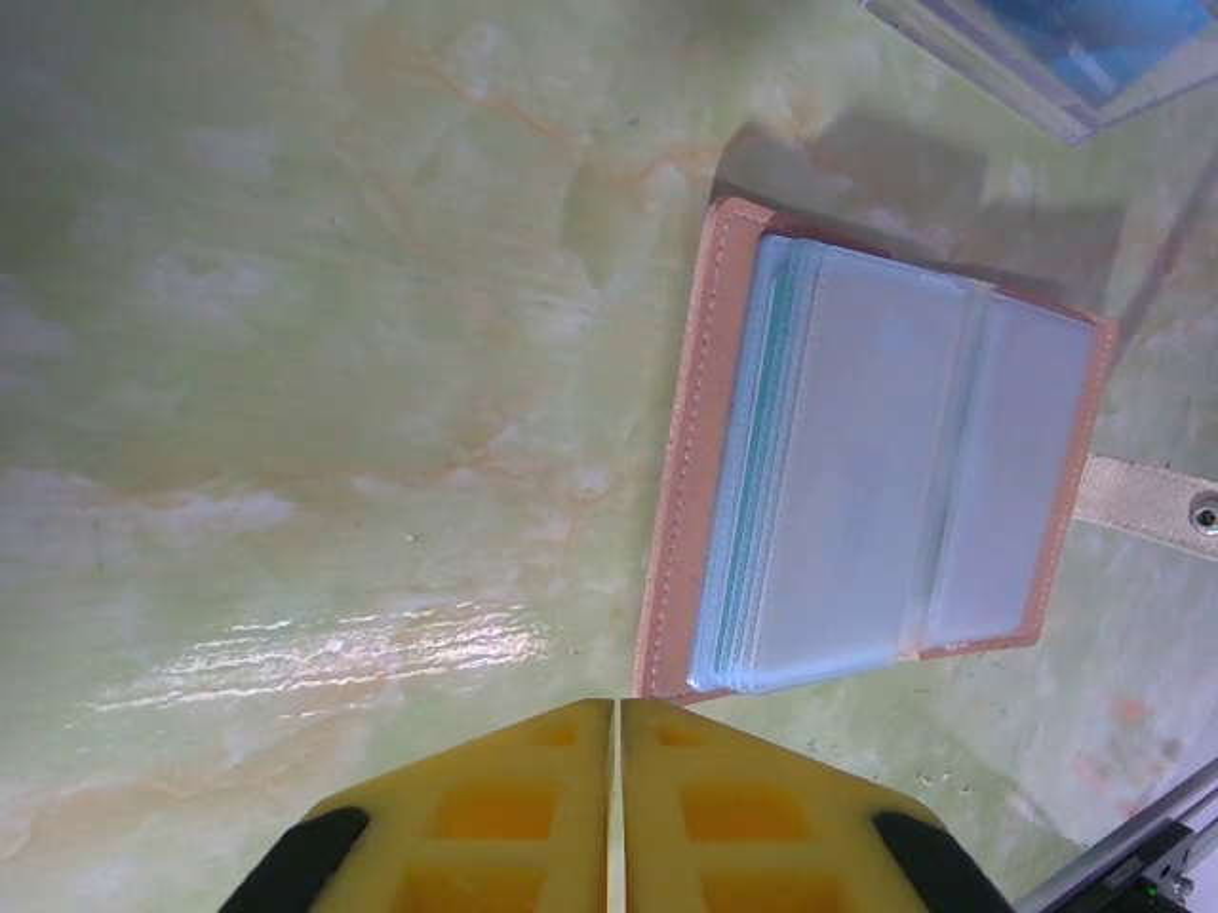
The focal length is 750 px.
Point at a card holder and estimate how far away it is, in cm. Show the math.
Location: (882, 417)
Endpoints: (836, 675), (911, 267)
Size in the image = sqrt((911 - 836)^2 + (675 - 267)^2) = 415 px
True size ≈ 9.5 cm
Depth = focal length * true size / size in the image = 750 * 9.5 / 415 = 17.2 cm
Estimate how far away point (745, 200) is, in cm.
14.1
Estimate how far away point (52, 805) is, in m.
0.10
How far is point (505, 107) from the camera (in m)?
0.12
